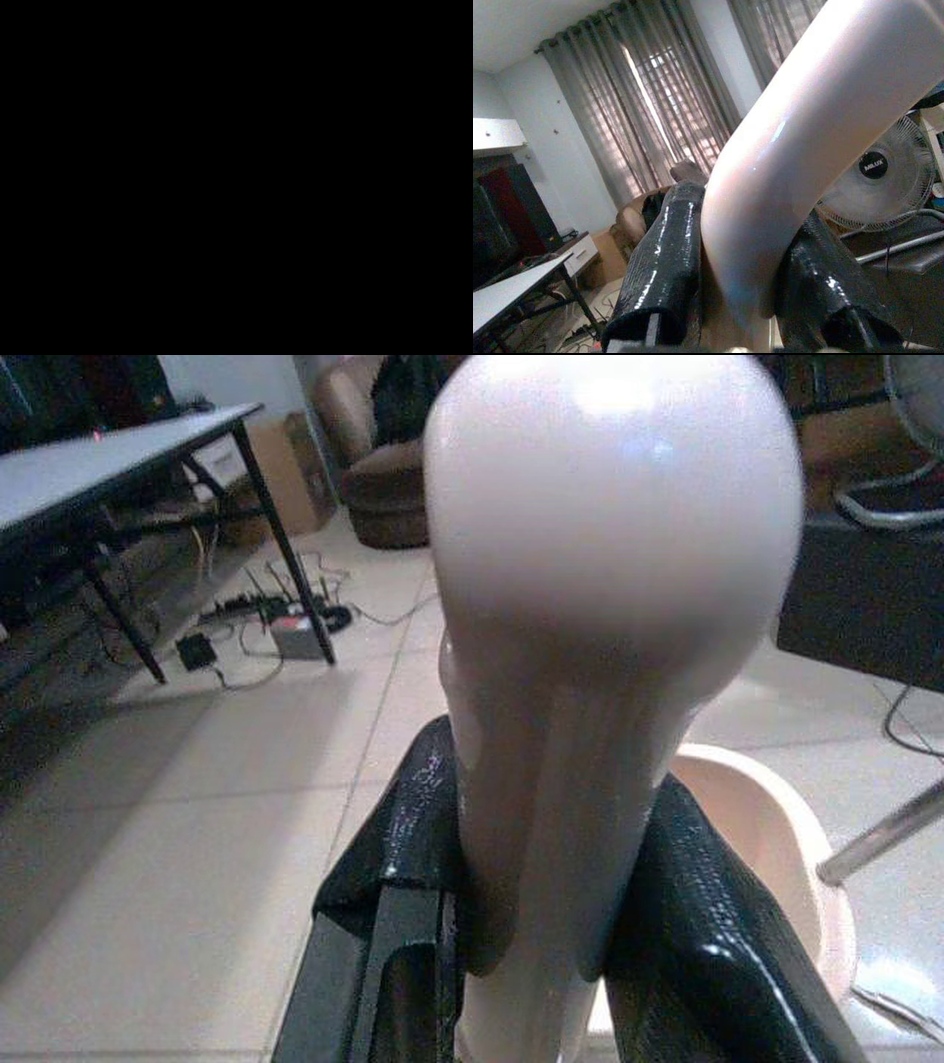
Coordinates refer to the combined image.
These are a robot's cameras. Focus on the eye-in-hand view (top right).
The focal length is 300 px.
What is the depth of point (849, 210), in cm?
101.1
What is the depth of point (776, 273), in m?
0.066
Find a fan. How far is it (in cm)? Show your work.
Pixel: (875, 183)
Endpoints: (847, 226), (928, 143)
Size in the image = sqrt((928 - 847)^2 + (226 - 143)^2) = 116 px
Actual size ≈ 38.9 cm
Depth = focal length * actual size / size in the image = 300 * 38.9 / 116 = 100.6 cm
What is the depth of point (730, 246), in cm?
6.4
